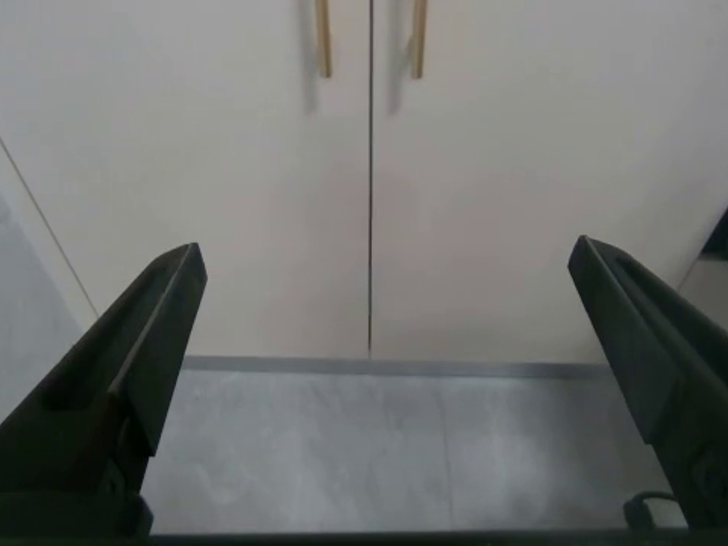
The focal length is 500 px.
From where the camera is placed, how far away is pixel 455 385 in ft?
2.688

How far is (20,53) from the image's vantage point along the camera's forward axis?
442mm

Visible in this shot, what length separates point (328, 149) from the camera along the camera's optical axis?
49.9 cm

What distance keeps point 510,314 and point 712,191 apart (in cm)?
26.2

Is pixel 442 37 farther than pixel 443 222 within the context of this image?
No

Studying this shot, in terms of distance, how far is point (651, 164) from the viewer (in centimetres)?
49.7

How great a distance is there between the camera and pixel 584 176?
50.9 centimetres

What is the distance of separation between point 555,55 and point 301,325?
0.447m

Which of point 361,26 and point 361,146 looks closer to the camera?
point 361,26

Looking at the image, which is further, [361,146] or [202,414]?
[202,414]

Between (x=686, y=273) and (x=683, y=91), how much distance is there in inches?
9.52

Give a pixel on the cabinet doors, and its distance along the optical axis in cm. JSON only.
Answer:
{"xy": [370, 152], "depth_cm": 50.2}

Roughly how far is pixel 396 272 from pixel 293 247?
13.0 cm

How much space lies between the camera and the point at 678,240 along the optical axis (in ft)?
1.833

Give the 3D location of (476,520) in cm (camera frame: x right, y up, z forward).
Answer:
(15.7, -34.6, 67.6)

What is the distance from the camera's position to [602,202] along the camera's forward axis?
0.530 meters

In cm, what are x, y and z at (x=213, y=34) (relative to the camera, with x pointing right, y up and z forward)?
(-13.3, 20.9, 42.6)

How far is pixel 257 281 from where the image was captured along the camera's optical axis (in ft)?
2.063
